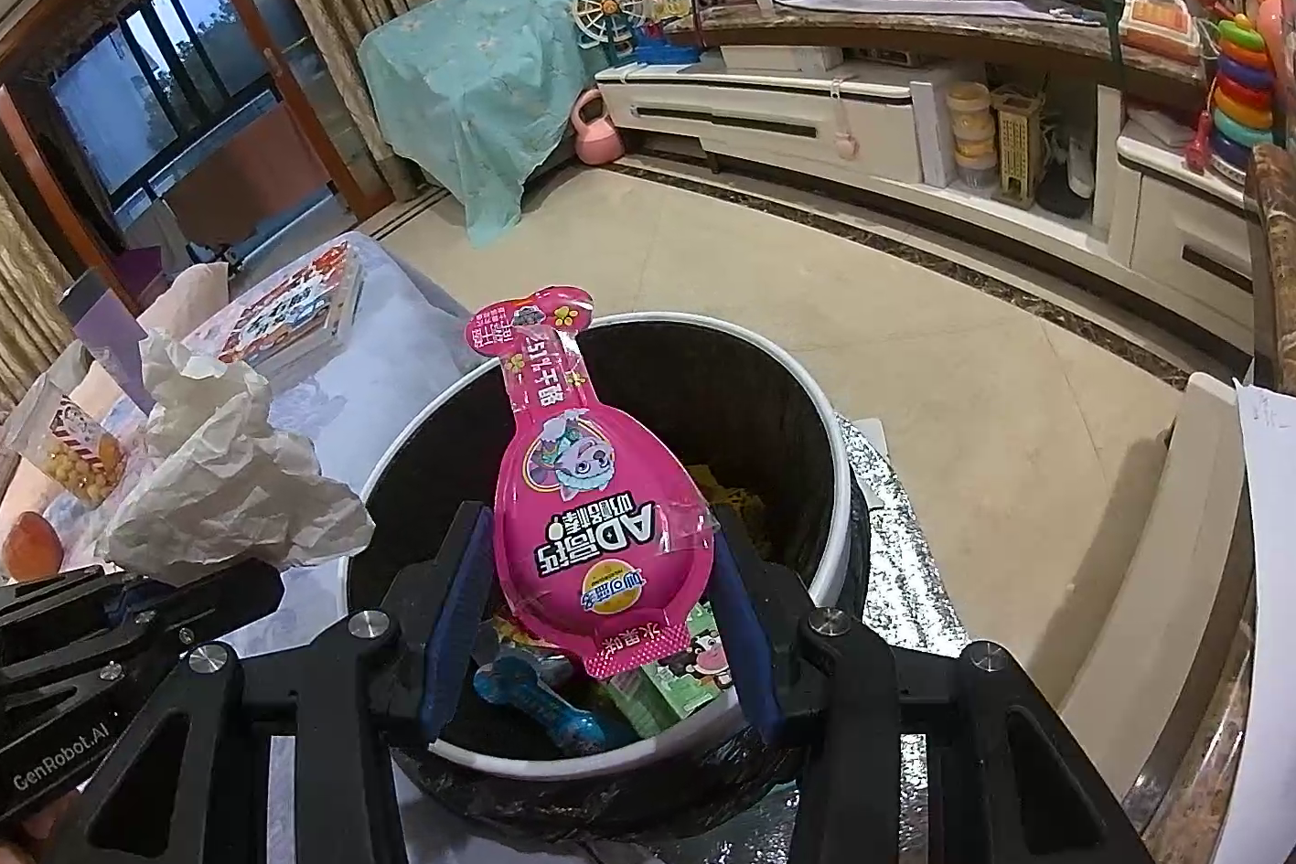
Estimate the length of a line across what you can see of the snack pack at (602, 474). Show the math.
Physical size ≈ 4.0 cm
Endpoints: (494, 507), (673, 454)
Size in the image = √((673 - 494)² + (507 - 454)²) = 187 px
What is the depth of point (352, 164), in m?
2.49
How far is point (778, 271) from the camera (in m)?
1.09
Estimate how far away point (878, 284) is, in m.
0.93
